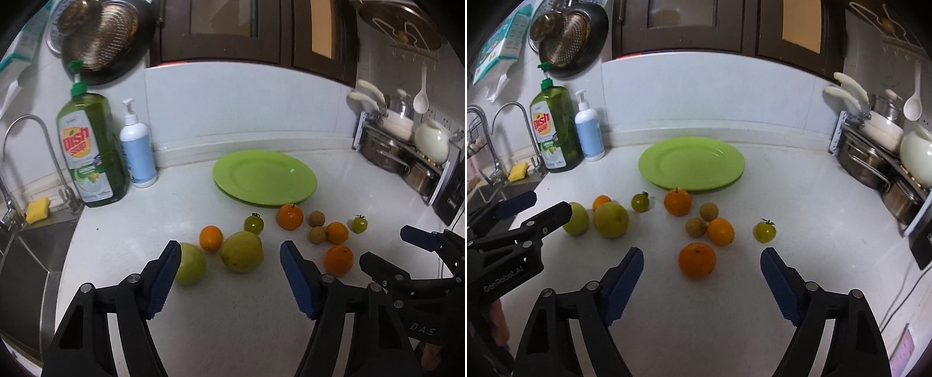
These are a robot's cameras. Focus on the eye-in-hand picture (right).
### From the camera's point of view, which is nearer: the large orange at (697,259) or the empty green plate at (690,164)?
the large orange

### For a two-finger grasp, how wide is the tangerine at (677,202) (centimetres)?
4.1 centimeters

### Tell me the distance from the viewpoint to the tangerine at (677,202). Measure in centimetres.
25.1 centimeters

